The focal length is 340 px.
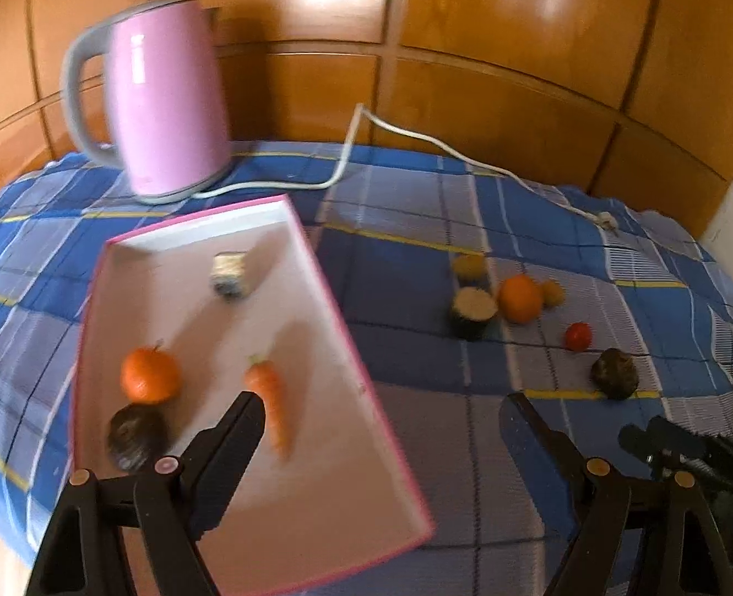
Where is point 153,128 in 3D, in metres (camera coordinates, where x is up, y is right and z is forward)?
(0.181, -0.230, 0.276)

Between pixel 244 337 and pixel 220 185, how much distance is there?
0.761 ft

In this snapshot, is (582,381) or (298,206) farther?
(298,206)

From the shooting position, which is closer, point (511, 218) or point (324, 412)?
point (324, 412)

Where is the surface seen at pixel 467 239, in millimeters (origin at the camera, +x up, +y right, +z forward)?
(61, 104, 337)

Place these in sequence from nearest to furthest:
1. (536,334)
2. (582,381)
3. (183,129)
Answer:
1. (582,381)
2. (536,334)
3. (183,129)

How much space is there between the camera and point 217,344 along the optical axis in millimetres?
219

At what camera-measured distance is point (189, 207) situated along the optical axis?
1.094 feet

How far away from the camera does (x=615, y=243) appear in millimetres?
335

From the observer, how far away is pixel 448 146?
458 millimetres

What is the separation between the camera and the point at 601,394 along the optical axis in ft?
0.726

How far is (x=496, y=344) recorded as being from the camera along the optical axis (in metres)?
0.250

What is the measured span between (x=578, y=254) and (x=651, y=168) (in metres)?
0.322

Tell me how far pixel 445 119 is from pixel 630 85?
324 millimetres

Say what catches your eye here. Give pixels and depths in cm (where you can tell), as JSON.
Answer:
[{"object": "dark round fruit", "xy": [136, 438], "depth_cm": 14.4}, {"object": "pink kettle", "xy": [166, 99], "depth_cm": 26.2}, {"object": "pink tray", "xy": [108, 302], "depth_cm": 22.7}, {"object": "carrot", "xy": [270, 402]}]

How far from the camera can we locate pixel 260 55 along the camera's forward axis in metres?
0.382

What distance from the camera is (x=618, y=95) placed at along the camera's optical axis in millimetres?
346

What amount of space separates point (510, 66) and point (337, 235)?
0.352 meters
